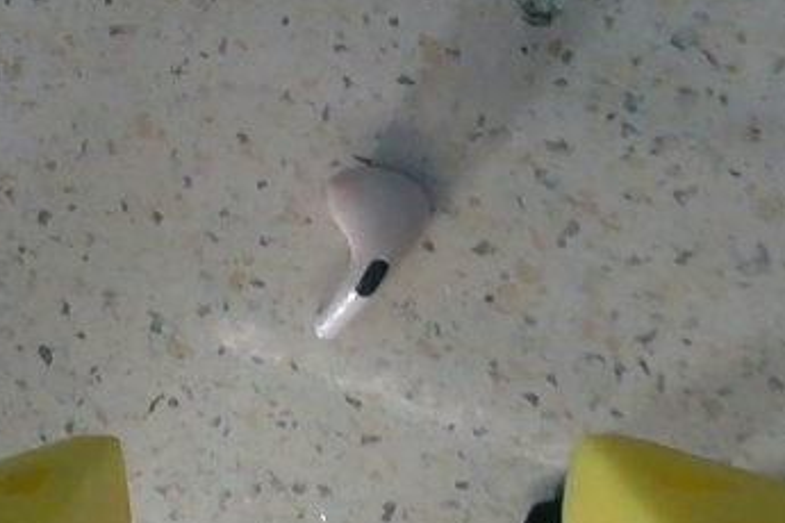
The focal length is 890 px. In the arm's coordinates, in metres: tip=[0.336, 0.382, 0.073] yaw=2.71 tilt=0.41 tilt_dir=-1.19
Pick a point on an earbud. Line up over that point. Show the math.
Earbud: pixel (372, 233)
Where the gripper would land: (448, 295)
Offset right in the picture ≈ -0.012 m
Offset up in the picture ≈ 0.011 m
Picture right, in the arm's axes = (cos(yaw), sin(yaw)) = (cos(2.71), sin(2.71)) = (-0.908, 0.418)
Picture up, in the arm's axes = (-sin(yaw), cos(yaw)) = (-0.418, -0.908)
Move = offset right × picture right + offset up × picture up = -0.012 × (-0.908, 0.418) + 0.011 × (-0.418, -0.908) = (0.006, -0.015) m
Goal = tip + move = (0.336, 0.382) + (0.006, -0.015) = (0.342, 0.367) m
Distance to move = √(0.006² + (-0.015)²) = 0.016 m
Lined up before moving (within 0.02 m)? 0.016 < 0.02, so yes
